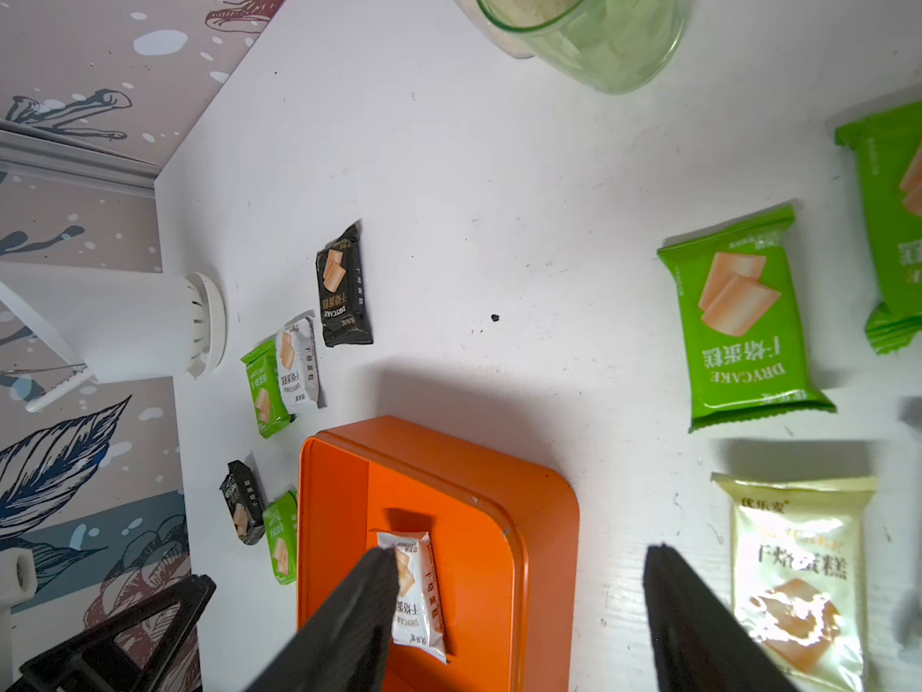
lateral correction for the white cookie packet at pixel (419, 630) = left
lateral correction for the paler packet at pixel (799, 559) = right
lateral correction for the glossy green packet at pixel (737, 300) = right
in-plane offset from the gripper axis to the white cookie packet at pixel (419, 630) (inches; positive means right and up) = -3, -8
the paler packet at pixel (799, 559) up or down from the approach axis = down
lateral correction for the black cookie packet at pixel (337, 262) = left
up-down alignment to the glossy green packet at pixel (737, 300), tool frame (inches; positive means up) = 1
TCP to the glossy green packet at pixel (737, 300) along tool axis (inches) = 4
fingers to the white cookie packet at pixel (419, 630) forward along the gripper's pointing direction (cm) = 10
